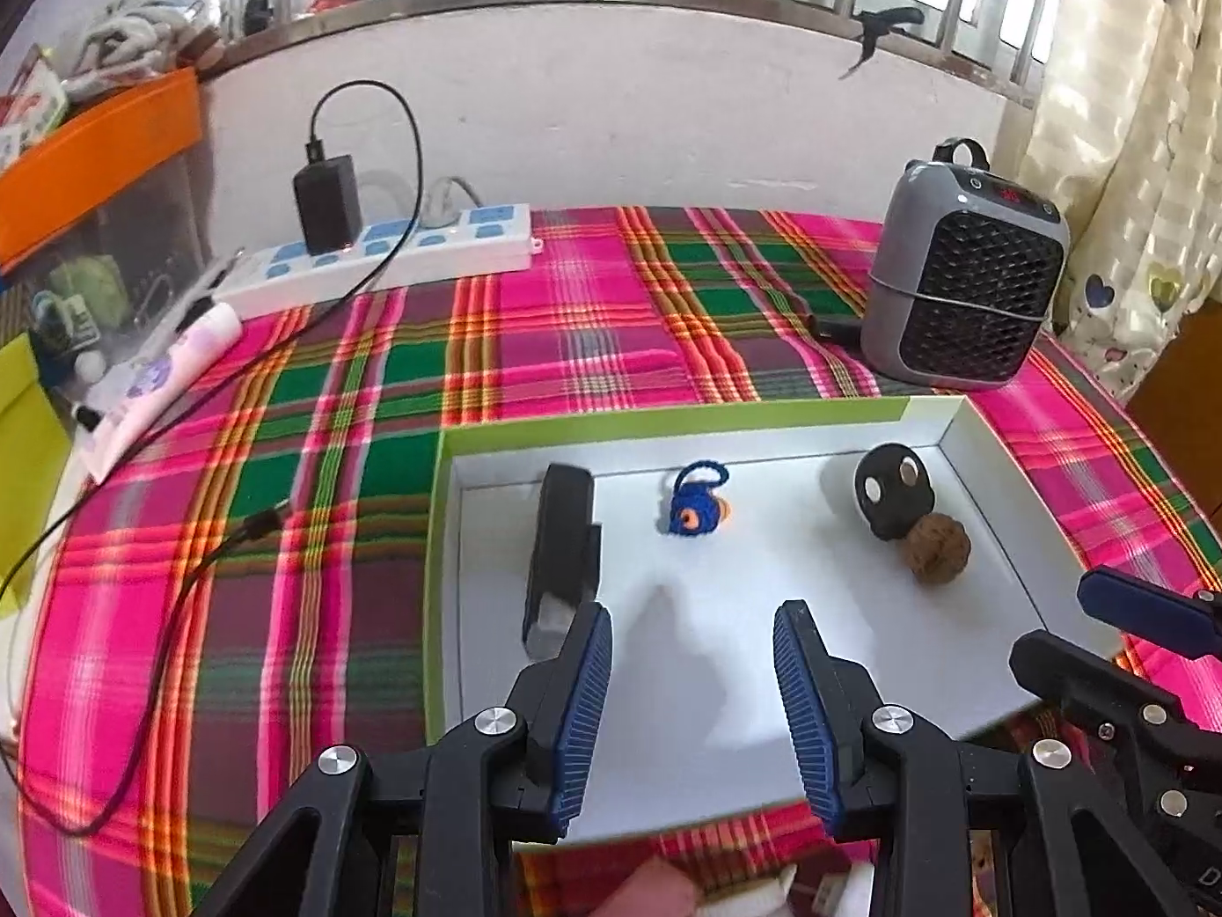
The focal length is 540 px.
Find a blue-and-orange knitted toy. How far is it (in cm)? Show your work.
Position in the image: (696, 505)
Opposite edges: (670, 496), (723, 501)
Size in the image = sqrt((723 - 670)^2 + (501 - 496)^2) = 53 px
True size ≈ 2.0 cm
Distance from the camera = focal length * true size / size in the image = 540 * 2.0 / 53 = 20.4 cm
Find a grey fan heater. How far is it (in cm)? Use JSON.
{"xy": [969, 293], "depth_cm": 24.7}
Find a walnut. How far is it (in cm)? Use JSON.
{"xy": [936, 551], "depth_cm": 19.5}
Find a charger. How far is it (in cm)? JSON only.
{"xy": [328, 206], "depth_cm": 27.1}
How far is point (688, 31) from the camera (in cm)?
37.2
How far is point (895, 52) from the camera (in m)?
0.414
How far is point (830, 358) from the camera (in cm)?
30.1
